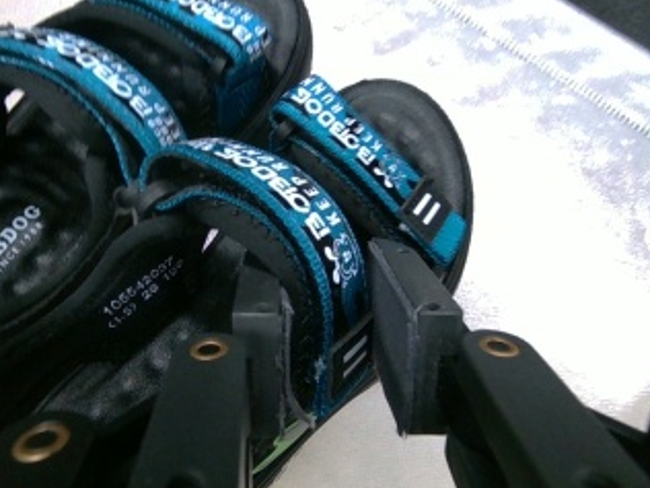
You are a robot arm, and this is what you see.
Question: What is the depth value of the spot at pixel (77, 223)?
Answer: Around 13.8 cm

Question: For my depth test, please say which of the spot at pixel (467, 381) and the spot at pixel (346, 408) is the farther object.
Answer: The spot at pixel (346, 408)

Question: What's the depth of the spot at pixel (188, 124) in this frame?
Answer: Around 13.5 cm

